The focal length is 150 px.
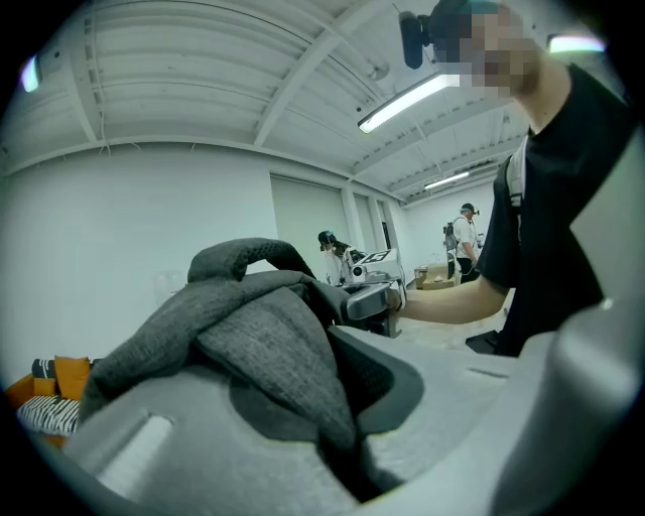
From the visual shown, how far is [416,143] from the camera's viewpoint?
5.765ft

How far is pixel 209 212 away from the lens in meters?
1.29

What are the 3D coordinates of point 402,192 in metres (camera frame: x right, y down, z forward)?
(2.358, -1.819, 3.935)

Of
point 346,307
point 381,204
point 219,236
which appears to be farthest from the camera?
point 381,204

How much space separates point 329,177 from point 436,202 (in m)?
3.47

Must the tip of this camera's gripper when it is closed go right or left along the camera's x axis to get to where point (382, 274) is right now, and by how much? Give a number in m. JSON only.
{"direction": "right", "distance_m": 0.095}

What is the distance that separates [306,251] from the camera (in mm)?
2168

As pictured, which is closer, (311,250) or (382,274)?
(382,274)

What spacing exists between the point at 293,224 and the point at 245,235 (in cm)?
75.9

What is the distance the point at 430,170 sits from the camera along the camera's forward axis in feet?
9.32

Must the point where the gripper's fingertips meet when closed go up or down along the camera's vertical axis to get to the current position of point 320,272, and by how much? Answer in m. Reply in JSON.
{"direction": "down", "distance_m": 0.205}

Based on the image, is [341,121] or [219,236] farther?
[341,121]

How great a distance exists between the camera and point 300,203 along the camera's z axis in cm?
224.8

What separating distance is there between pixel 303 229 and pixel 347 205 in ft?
3.75

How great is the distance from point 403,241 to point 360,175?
7.492 ft

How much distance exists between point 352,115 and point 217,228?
6.631 ft

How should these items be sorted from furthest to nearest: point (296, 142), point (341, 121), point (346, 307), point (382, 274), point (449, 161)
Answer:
point (449, 161), point (296, 142), point (341, 121), point (382, 274), point (346, 307)

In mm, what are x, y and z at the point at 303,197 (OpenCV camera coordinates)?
(-276, -923, 2299)

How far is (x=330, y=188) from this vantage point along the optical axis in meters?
2.73

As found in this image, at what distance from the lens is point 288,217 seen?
6.789 feet

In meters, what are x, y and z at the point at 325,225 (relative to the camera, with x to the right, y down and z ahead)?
(0.060, -0.503, 2.493)

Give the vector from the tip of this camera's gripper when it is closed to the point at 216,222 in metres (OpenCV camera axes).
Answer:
(-1.059, -0.386, 1.218)

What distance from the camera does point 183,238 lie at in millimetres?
1118

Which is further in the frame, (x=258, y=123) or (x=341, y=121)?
(x=341, y=121)

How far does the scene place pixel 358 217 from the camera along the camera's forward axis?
2877 mm

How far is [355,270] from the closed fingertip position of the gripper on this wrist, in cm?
17.7

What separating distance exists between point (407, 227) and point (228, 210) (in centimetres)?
475.2
